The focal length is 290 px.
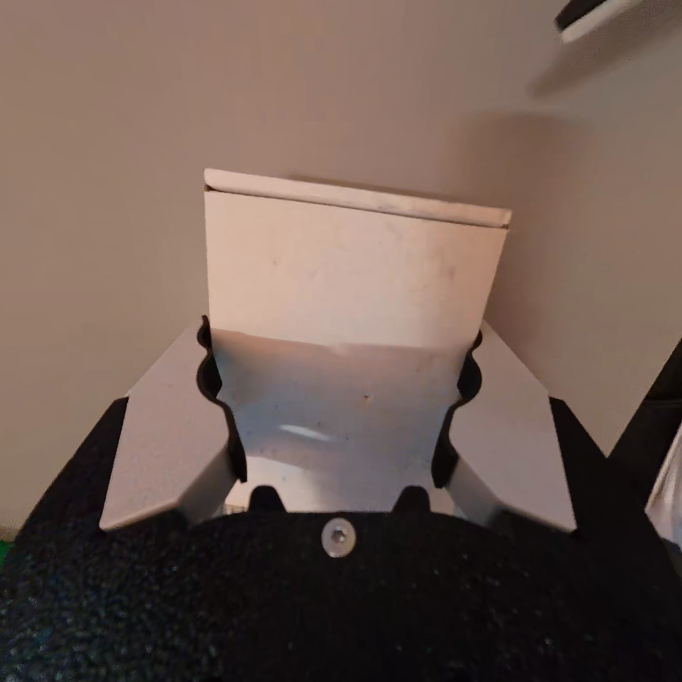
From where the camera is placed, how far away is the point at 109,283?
0.555 feet

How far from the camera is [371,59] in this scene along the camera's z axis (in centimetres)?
12.5

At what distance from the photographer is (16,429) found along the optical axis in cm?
21.2

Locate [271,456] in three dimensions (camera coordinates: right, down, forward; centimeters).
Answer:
(-3.2, 5.4, 13.4)

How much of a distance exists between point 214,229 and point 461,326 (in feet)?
0.312

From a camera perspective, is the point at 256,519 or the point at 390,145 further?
the point at 390,145

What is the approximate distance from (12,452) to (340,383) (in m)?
0.280

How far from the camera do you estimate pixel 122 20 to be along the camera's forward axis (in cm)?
12.8

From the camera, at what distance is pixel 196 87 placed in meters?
0.134

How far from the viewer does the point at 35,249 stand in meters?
0.166

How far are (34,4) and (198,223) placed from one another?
0.360ft

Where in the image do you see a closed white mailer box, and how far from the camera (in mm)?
(350,265), 101 mm

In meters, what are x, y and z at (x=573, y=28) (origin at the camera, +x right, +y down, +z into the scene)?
(0.056, -0.076, 0.069)

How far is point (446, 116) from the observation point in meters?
0.130

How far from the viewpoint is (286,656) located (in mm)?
38

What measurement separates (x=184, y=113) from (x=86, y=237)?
0.088m

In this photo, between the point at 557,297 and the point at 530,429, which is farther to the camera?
the point at 557,297

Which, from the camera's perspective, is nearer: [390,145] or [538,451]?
[538,451]
